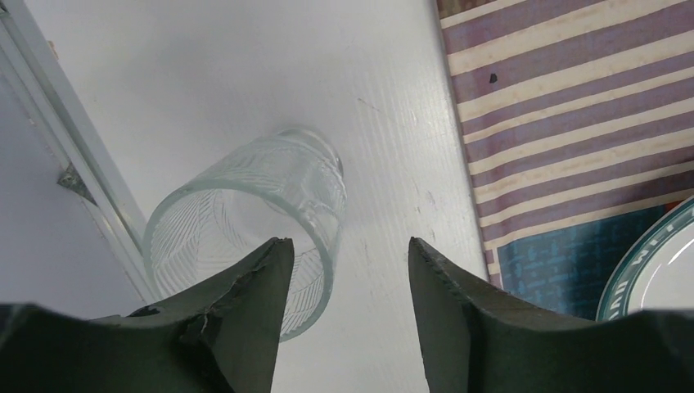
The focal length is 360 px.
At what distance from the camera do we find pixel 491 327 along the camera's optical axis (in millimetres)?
62

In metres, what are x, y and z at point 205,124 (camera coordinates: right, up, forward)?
(-0.091, 0.047, 0.220)

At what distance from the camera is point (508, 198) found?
8.71 inches

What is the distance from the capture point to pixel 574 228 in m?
0.226

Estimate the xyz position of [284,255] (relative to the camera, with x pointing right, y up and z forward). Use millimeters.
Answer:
(-25, -21, 135)

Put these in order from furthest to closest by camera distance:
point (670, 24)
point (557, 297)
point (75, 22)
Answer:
point (557, 297) > point (75, 22) > point (670, 24)

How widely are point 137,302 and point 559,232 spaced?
0.348 metres

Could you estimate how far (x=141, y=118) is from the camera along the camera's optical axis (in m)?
0.223

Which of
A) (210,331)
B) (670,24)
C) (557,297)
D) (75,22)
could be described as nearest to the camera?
(210,331)

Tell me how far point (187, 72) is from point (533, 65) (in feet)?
0.647

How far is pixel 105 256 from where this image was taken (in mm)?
300

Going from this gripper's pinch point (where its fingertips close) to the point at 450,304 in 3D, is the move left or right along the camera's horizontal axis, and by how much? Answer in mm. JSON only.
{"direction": "right", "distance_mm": 25}

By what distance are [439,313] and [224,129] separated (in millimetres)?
177

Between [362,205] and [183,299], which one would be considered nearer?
[183,299]

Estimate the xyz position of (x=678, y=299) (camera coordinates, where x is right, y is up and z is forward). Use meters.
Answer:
(0.217, -0.066, 0.233)

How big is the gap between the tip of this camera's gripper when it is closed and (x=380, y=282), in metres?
0.113

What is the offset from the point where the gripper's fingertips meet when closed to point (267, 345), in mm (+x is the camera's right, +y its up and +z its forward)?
(-25, -27, -40)

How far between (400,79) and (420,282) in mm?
125

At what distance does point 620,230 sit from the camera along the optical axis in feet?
0.734

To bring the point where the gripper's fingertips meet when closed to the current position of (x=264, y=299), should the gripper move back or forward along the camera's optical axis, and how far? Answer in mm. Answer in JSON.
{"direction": "back", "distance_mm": 44}

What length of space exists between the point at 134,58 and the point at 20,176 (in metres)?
0.134

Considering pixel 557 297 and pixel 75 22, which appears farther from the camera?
pixel 557 297

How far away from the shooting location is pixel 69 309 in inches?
10.33

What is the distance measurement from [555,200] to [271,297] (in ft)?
0.617

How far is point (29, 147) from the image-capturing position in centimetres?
26.1

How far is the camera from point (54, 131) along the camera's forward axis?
252 millimetres

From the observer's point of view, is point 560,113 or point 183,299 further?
point 560,113
